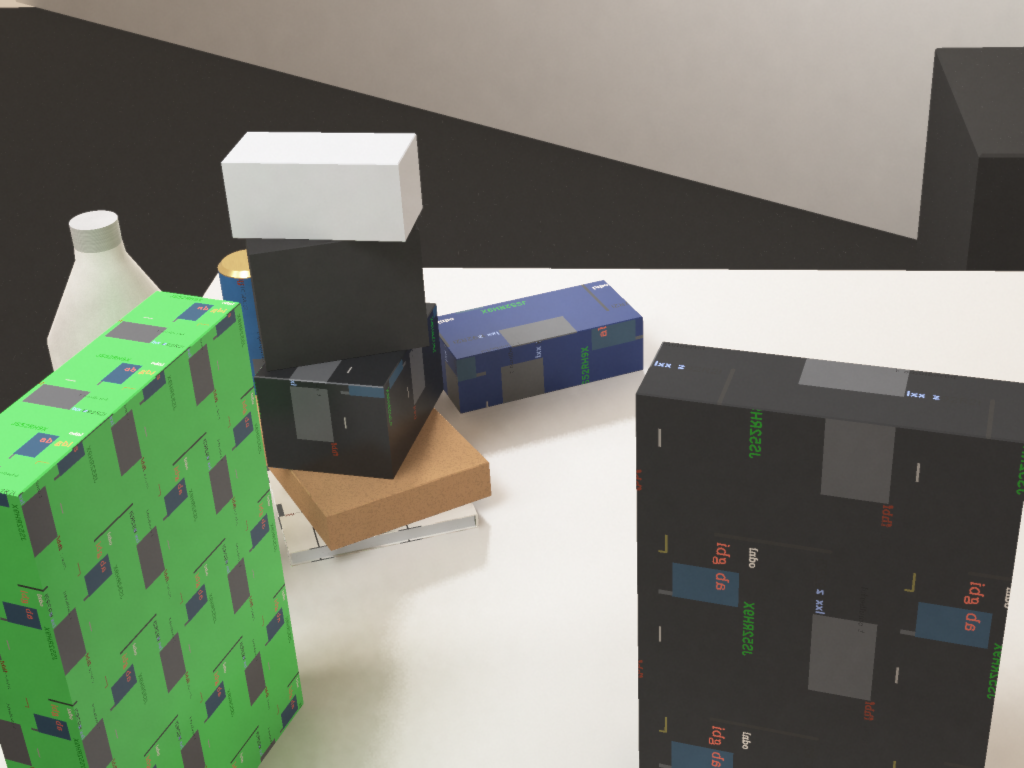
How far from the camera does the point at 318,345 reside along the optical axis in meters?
1.139

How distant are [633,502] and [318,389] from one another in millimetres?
266

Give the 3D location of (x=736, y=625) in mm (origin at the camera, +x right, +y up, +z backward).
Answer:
(123, -133, -824)

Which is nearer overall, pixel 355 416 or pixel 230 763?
pixel 230 763

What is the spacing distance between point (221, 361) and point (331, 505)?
11.97 inches

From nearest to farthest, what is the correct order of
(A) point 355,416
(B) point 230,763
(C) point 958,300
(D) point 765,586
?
(D) point 765,586 → (B) point 230,763 → (A) point 355,416 → (C) point 958,300

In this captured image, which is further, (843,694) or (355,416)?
(355,416)

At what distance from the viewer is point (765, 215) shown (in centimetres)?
357.9

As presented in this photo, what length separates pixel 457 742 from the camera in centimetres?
96.7

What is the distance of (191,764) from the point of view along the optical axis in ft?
2.874

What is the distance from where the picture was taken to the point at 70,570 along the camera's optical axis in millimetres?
738

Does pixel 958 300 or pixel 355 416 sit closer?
pixel 355 416

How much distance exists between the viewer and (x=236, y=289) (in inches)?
50.78

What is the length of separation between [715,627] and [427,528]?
377 millimetres

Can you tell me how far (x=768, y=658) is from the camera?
2.718ft

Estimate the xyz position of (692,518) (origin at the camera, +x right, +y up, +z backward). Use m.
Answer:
(0.096, -0.072, -0.798)

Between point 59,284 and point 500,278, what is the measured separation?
2154 millimetres

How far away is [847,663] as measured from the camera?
31.99 inches

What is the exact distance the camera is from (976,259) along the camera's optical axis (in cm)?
216.4

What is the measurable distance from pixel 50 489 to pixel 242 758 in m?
0.291

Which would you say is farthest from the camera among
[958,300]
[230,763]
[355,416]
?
[958,300]

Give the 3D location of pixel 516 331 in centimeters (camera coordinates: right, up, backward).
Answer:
(0.4, 4.7, -133.2)

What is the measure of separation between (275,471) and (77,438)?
0.486m
